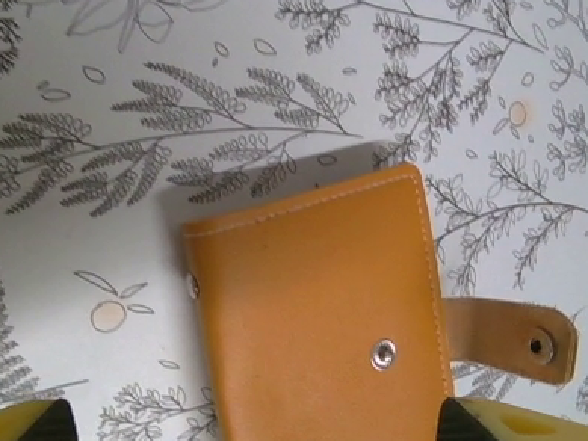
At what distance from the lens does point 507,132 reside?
0.216 meters

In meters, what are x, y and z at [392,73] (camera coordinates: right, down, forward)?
(0.030, -0.046, 0.185)

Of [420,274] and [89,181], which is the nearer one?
[89,181]

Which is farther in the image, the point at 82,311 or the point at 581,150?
the point at 581,150

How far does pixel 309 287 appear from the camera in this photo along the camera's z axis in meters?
0.157

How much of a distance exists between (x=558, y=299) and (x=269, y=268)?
0.144m

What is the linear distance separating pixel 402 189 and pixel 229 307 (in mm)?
64

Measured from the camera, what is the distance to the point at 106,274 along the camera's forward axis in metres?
0.140

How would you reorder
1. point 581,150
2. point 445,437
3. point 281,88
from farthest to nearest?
point 581,150, point 281,88, point 445,437

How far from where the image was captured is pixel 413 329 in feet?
0.590

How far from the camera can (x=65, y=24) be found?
0.427 ft

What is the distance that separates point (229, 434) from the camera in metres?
0.149

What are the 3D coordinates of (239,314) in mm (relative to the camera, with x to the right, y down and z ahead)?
(-14, 23, 146)

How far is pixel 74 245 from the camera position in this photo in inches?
5.34

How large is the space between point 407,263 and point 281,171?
0.153 ft

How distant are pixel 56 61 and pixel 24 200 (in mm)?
33

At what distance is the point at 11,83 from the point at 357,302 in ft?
0.344

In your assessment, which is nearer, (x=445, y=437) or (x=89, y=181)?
(x=445, y=437)

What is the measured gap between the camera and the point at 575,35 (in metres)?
0.234

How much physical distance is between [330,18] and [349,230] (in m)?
0.062

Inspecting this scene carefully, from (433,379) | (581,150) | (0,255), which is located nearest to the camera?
(0,255)

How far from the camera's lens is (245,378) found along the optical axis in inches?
5.86

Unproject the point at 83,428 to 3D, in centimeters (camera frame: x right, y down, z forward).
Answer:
(-5.1, 5.1, 14.0)
